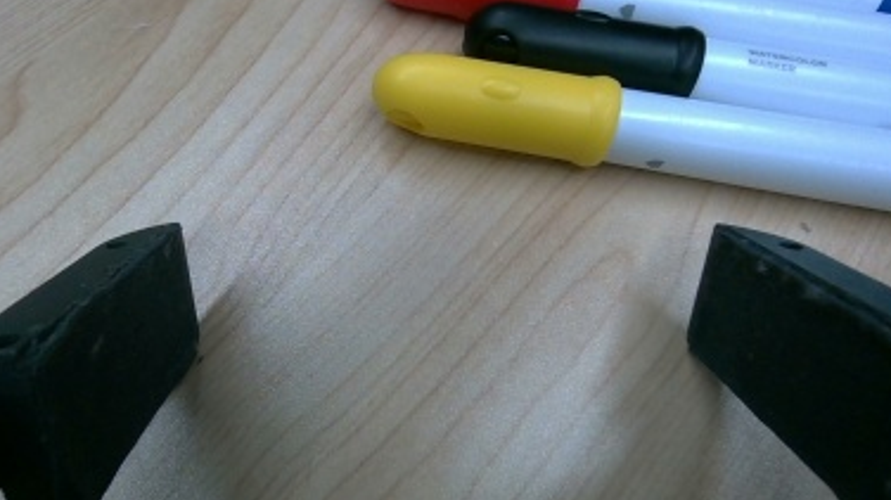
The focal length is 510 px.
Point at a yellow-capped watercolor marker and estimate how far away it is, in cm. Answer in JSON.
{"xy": [458, 98], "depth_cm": 9.7}
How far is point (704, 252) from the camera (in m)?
0.102
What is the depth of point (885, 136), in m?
0.096
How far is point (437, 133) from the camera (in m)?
0.103
